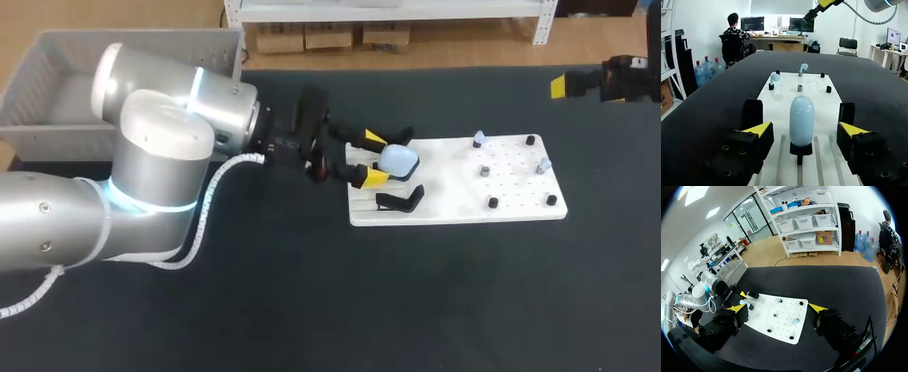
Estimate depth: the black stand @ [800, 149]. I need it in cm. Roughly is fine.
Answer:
Roughly 11 cm
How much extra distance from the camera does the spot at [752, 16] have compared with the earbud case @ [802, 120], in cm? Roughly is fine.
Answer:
Roughly 240 cm
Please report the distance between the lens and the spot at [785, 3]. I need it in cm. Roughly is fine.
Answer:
Roughly 226 cm
